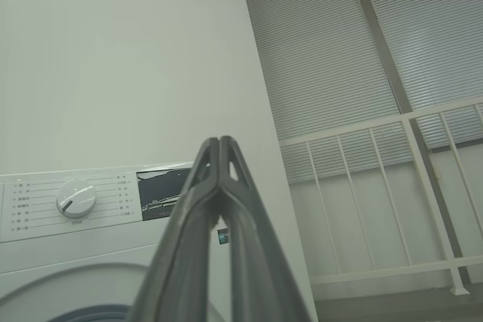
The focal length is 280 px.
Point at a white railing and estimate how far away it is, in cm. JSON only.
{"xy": [450, 262], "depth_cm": 148.7}
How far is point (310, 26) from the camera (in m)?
1.87
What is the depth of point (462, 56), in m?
1.55
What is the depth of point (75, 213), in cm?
41.5
